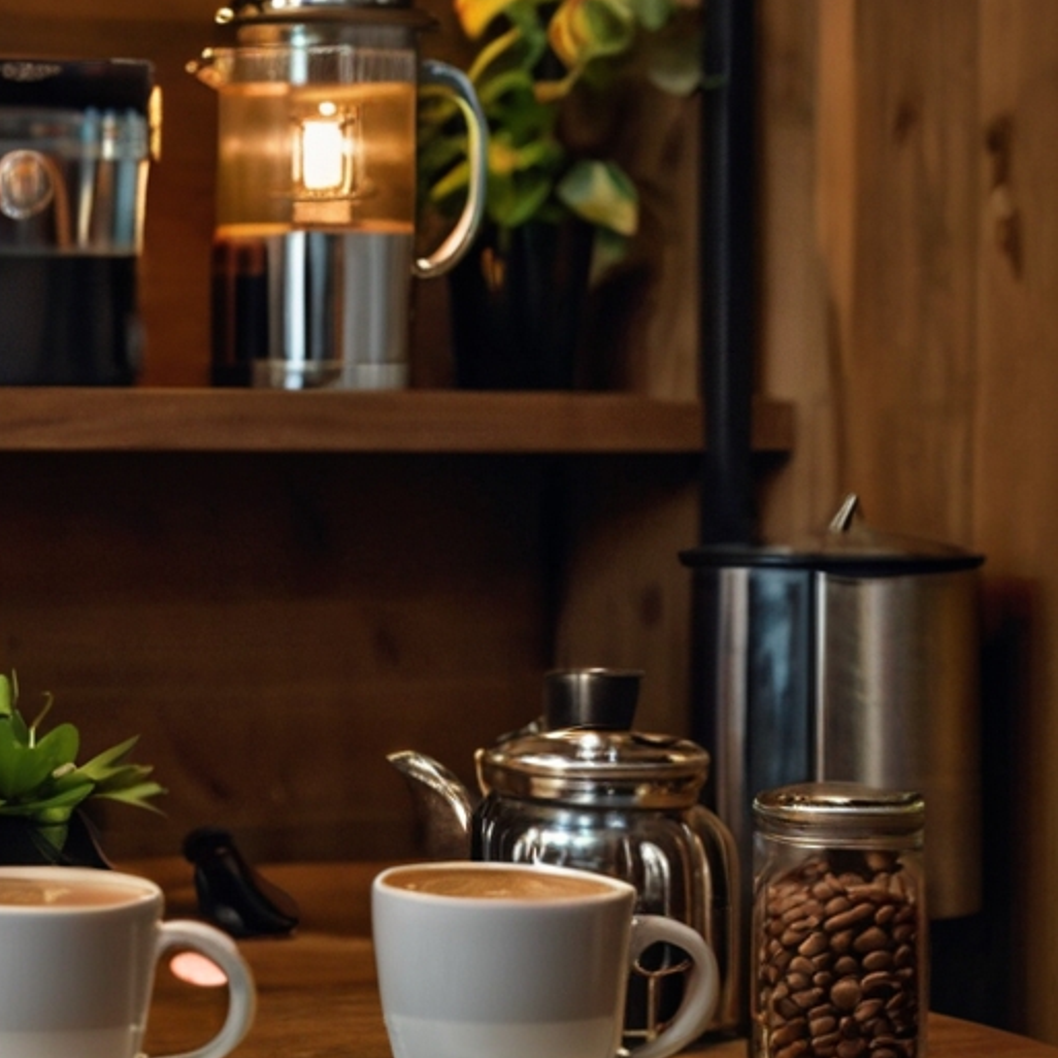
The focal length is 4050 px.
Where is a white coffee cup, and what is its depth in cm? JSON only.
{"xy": [518, 995], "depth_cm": 133.5}
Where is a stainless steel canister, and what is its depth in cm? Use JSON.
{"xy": [846, 679], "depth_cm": 180.0}
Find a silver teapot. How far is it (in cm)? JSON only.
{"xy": [611, 838], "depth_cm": 154.3}
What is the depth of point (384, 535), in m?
2.145
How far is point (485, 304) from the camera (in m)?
2.051
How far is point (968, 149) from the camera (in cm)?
187.2
